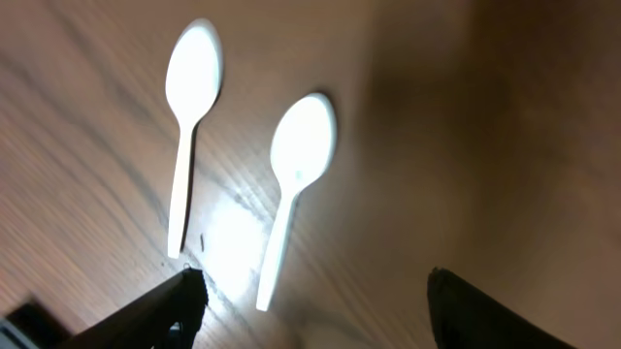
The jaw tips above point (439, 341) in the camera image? Yes.
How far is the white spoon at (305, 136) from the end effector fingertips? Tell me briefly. Around 13 centimeters, I'd say.
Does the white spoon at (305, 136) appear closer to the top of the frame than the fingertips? Yes.
